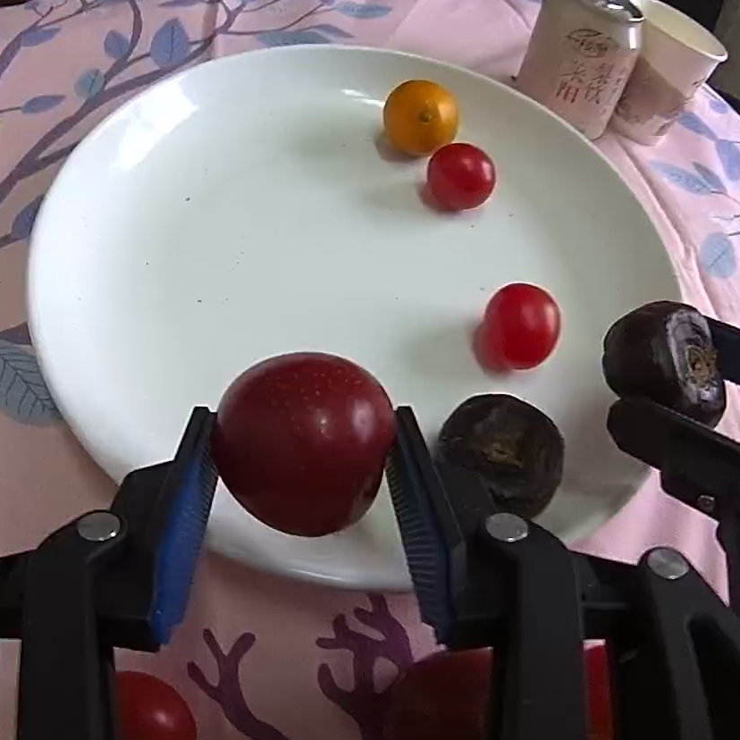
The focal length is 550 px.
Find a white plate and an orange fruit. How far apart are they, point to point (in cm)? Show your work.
White plate: at (231, 222), depth ≈ 22.8 cm
Orange fruit: at (420, 113), depth ≈ 23.4 cm
Offset in the image plane ≈ 9.7 cm
Depth offset = 23.4 - 22.8 = 0.6 cm
Total distance = sqrt(offset in the image plane^2 + depth offset^2) = sqrt(9.7^2 + 0.6^2) = 9.7 cm
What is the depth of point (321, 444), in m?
0.101
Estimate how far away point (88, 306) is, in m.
0.180
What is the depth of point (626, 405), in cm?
12.6
